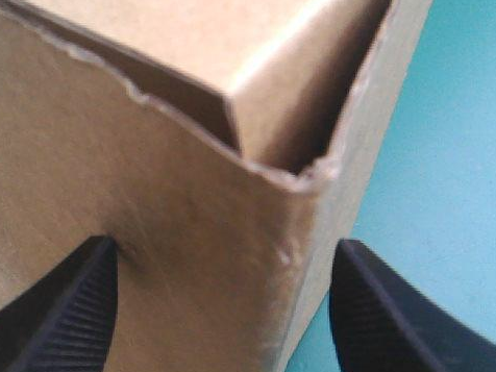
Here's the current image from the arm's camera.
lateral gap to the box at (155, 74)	11 millimeters left
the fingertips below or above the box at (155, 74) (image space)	below
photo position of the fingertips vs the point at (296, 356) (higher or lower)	higher
